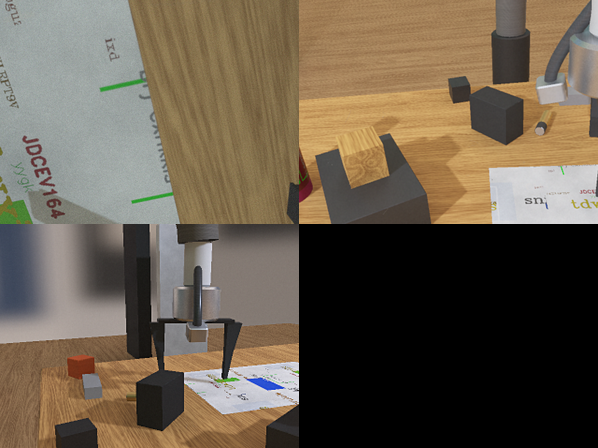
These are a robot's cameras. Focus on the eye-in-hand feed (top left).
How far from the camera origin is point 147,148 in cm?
9.8

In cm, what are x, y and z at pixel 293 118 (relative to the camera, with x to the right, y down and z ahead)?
(5.5, 0.2, 9.4)

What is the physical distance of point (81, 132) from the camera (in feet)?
0.319

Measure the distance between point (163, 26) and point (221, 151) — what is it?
0.052 metres

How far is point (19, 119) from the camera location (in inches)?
3.79

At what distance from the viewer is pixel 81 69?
9.1cm

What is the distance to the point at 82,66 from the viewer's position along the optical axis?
90 millimetres

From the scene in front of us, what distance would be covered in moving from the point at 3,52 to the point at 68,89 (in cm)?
2.5

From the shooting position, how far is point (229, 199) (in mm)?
103

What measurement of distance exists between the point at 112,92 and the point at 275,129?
63 mm

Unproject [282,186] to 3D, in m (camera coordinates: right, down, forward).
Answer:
(0.055, 0.031, 0.101)

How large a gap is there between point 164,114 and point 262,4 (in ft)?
0.168

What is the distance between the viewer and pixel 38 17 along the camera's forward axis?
87 mm

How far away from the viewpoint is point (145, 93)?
0.092 metres

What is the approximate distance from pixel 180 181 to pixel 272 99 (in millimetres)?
48

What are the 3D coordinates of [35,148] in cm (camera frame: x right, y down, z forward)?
(-4.4, 1.4, 9.9)

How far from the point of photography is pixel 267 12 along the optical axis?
84 mm
